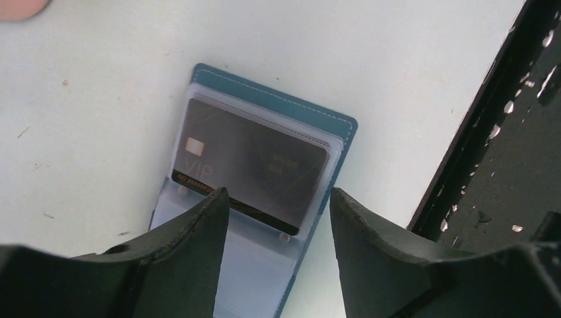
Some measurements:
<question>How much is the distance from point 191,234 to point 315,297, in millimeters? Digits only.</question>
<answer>118</answer>
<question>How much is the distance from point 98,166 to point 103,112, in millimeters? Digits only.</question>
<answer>39</answer>
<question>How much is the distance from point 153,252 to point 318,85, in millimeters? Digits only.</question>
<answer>123</answer>
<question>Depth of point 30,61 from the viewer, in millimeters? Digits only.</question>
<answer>208</answer>
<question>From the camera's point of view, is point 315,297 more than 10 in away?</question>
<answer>no</answer>
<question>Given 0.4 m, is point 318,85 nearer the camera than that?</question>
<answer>yes</answer>
